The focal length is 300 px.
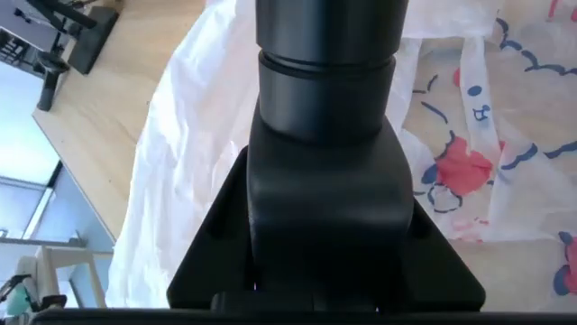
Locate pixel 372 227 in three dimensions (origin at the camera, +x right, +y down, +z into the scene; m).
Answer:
(0.019, 0.014, 0.064)

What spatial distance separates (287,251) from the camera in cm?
6.8

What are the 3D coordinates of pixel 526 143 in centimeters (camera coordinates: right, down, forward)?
(13.5, -1.0, 16.1)

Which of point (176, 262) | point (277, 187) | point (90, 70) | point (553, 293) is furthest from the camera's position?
point (90, 70)

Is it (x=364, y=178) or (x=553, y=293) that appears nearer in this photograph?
(x=364, y=178)

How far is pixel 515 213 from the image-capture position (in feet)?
0.53

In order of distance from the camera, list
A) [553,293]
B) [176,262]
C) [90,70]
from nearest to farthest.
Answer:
1. [553,293]
2. [176,262]
3. [90,70]

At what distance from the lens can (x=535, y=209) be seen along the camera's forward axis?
15.4 cm

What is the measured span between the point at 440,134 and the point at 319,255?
16.5 centimetres

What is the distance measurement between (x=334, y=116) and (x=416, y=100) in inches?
6.72

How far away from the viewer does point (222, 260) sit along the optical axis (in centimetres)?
7.4

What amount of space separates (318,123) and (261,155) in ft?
0.05

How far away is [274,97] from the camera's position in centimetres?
6.7

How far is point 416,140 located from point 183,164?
0.514 ft

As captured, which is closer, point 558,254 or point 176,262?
point 558,254

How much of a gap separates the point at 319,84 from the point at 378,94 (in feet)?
0.04

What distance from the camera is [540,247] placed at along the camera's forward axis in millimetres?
149

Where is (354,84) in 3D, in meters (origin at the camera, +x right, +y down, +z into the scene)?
(0.015, -0.016, 0.061)

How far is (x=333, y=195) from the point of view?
6.3cm

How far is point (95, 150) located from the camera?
1.737 ft

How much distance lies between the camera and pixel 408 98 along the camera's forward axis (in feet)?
0.69

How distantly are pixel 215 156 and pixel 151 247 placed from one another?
7.0 centimetres

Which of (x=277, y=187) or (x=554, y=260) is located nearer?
(x=277, y=187)
